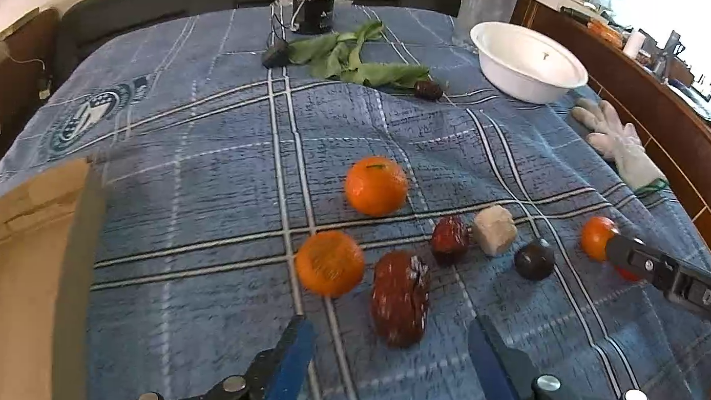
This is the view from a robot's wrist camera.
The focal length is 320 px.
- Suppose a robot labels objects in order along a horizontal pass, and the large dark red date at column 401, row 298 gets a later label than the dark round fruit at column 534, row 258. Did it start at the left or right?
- right
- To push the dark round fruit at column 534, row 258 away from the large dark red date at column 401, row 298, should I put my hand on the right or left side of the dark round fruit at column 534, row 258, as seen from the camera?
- left
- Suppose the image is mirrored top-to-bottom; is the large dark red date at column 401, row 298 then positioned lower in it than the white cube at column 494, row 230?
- no
